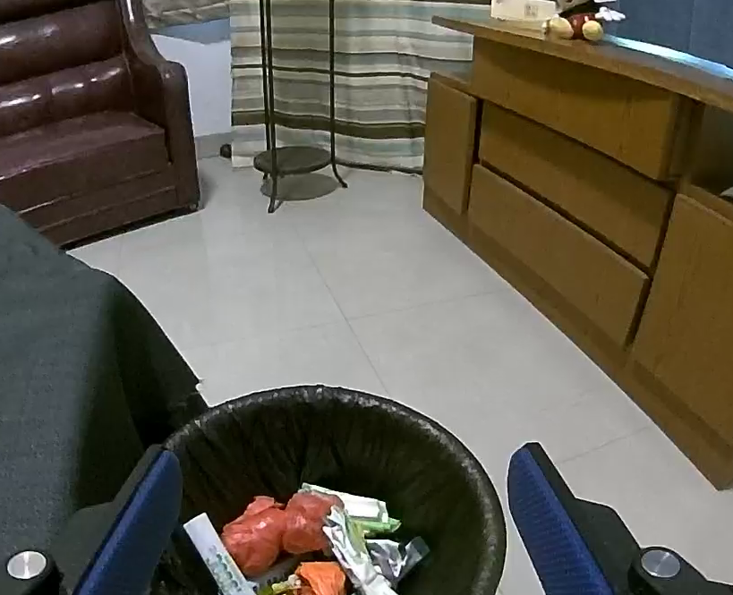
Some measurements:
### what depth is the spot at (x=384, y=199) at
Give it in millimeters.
1962

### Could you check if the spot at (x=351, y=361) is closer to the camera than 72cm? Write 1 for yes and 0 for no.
0

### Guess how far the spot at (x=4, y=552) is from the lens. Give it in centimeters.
17.6

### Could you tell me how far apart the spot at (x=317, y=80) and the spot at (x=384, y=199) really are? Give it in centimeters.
53.0

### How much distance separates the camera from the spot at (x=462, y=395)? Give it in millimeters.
1122

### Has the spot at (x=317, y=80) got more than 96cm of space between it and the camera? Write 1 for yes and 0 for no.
1

